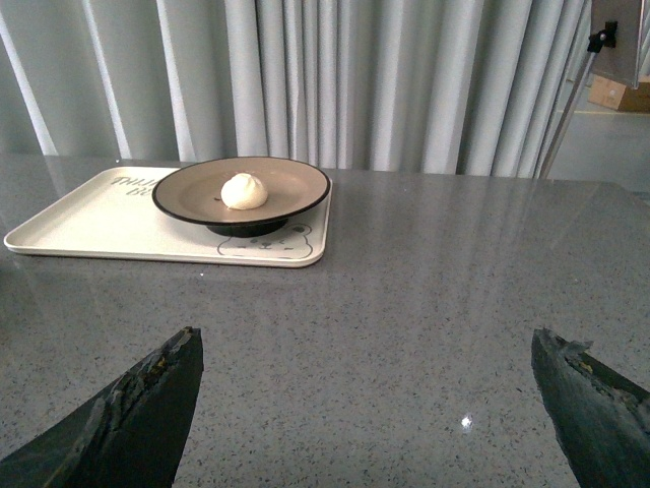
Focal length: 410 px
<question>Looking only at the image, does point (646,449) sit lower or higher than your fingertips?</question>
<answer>Lower</answer>
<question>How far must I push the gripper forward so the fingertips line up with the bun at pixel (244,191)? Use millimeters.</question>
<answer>393 millimeters</answer>
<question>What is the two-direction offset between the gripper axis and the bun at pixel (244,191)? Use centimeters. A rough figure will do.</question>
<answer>Left 11 centimeters; down 12 centimeters</answer>
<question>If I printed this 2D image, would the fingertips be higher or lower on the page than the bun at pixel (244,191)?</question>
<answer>Lower</answer>
